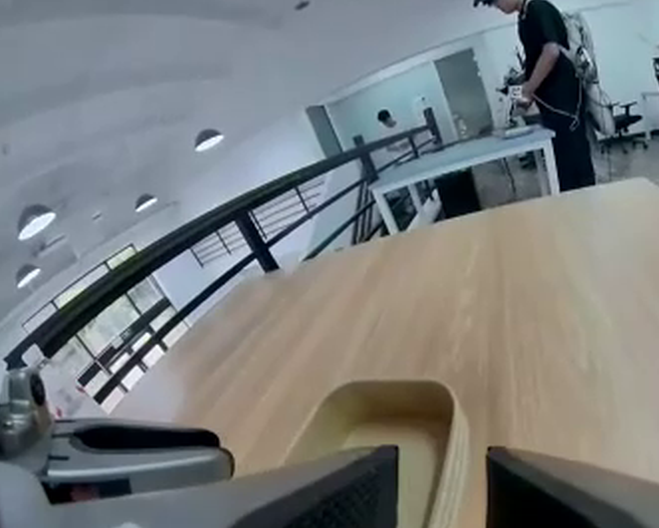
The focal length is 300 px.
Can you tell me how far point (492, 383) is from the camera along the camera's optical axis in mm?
210

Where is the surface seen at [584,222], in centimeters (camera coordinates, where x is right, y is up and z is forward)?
(37.8, 7.8, 34.6)

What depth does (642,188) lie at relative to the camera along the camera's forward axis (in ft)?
1.114

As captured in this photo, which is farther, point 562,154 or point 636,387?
point 562,154

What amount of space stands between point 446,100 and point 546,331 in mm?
6405

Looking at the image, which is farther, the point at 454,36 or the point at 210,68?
the point at 210,68

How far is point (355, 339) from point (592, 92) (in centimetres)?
207.0

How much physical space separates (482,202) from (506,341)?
3185 millimetres

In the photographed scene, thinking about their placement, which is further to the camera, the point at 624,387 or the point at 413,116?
the point at 413,116

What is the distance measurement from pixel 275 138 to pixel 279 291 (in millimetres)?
5837

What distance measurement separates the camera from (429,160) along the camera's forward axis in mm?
2069

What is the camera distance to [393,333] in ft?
1.165

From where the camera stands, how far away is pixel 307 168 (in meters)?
1.673

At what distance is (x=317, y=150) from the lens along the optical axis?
5785 millimetres

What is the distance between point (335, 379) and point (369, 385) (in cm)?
14.4

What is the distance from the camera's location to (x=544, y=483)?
0.173 feet

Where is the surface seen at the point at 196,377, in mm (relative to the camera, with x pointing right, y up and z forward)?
(-258, -201, 555)

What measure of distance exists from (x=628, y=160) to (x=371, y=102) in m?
4.822

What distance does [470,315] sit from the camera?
30.4 cm

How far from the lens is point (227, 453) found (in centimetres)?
16.6

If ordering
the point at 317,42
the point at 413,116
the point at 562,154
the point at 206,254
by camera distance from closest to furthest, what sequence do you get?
the point at 562,154 → the point at 317,42 → the point at 413,116 → the point at 206,254

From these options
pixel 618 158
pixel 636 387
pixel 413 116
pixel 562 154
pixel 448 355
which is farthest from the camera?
pixel 413 116

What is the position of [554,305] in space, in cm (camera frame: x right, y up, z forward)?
(22.4, -3.9, 24.2)
